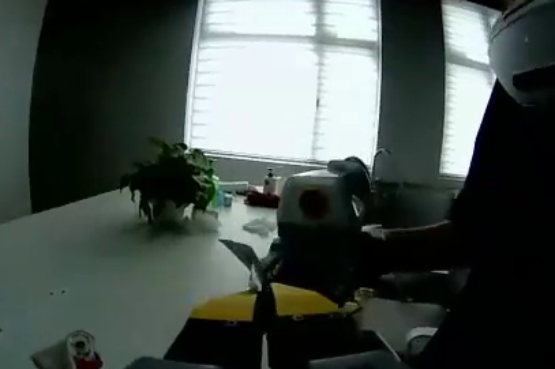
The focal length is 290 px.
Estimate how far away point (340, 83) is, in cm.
243.5
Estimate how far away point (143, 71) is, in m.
2.672
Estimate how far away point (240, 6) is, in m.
2.559
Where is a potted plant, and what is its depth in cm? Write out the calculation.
Pixel: (173, 181)
Opposite edges: (145, 162), (204, 209)
Apparent size = sqrt((204 - 145)**2 + (209 - 162)**2) = 75 px
Actual size ~ 30.8 cm
Distance from the camera = focal length * actual size / apparent size = 290 * 30.8 / 75 = 119.1 cm
